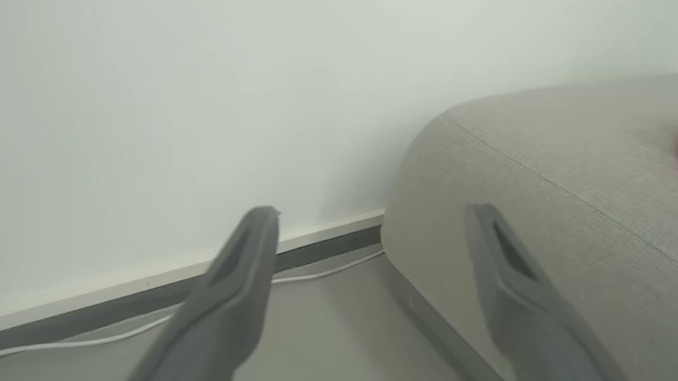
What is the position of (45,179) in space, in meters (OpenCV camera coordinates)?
(-0.315, -0.012, 0.527)

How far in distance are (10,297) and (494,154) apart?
1.971ft

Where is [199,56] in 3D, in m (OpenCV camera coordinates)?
(-0.153, -0.150, 0.531)

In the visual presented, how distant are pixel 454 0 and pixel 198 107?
1.251 ft

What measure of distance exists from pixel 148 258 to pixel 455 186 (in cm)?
41.9

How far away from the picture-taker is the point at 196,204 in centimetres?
64.2

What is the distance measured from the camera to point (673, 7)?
90.8cm

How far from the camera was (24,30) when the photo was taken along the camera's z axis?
44.1cm

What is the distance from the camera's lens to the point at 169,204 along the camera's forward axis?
622 millimetres

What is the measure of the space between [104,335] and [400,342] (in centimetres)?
42.2

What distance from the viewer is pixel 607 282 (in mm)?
392

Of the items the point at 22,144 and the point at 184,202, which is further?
the point at 184,202

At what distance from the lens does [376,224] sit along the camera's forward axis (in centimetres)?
84.7

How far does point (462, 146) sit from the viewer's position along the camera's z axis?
0.558 m

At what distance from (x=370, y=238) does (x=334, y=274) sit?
0.091 m

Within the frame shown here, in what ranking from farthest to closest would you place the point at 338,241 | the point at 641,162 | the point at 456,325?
the point at 338,241
the point at 456,325
the point at 641,162

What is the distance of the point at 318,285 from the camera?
81.0 cm

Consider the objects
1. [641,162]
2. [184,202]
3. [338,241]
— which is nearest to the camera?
[641,162]

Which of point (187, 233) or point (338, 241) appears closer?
point (187, 233)

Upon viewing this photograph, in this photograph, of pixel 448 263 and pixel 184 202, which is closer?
pixel 448 263

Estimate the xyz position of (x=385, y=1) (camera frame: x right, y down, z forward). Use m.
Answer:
(0.062, -0.247, 0.600)

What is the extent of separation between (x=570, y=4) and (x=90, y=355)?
91.1 centimetres

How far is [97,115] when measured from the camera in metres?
0.516
